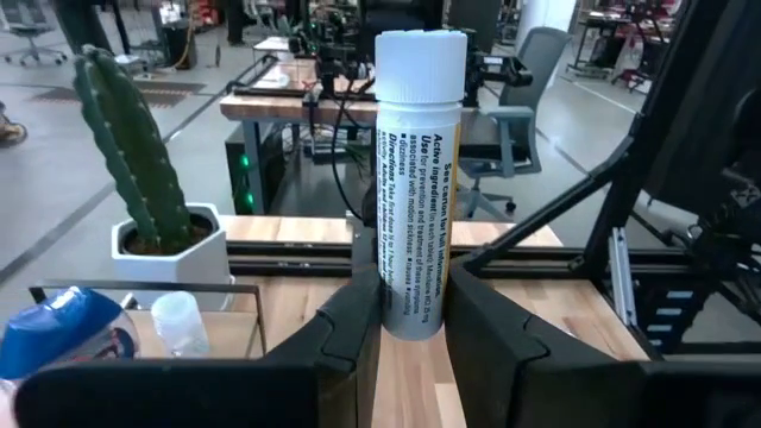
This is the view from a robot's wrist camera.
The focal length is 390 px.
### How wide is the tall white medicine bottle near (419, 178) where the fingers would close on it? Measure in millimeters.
18

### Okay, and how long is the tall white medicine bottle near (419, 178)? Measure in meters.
0.074

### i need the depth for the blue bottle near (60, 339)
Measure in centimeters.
24.4

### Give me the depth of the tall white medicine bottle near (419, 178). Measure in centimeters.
8.6

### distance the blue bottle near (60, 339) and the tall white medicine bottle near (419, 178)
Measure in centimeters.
28.1

